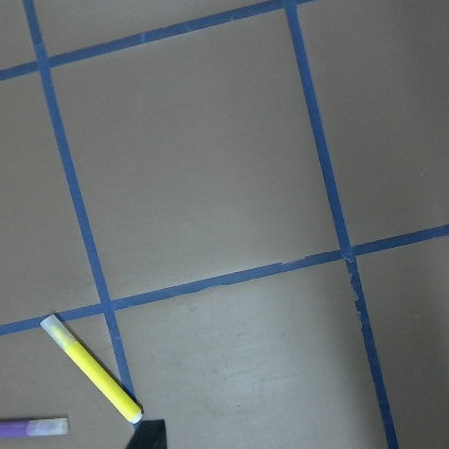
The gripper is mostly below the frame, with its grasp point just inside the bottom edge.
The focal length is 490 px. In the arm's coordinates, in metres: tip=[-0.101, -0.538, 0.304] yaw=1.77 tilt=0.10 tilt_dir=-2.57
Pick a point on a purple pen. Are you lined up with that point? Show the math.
Purple pen: pixel (27, 427)
Spot straight below the gripper: (303, 304)
Error right in the picture ≈ -0.273 m
Error up in the picture ≈ -0.118 m
Picture right, in the arm's axes = (cos(yaw), sin(yaw)) = (cos(1.77), sin(1.77)) = (-0.198, 0.980)
Picture up, in the arm's axes = (-sin(yaw), cos(yaw)) = (-0.980, -0.198)
Move = error right × picture right + error up × picture up = -0.273 × (-0.198, 0.980) + (-0.118) × (-0.980, -0.198) = (0.170, -0.244) m
Goal = tip + move = (-0.101, -0.538) + (0.170, -0.244) = (0.069, -0.782) m
Length of the move = √(0.170² + (-0.244)²) = 0.297 m
Lined up (within 0.02 m)? 0.297 ≥ 0.02, so no
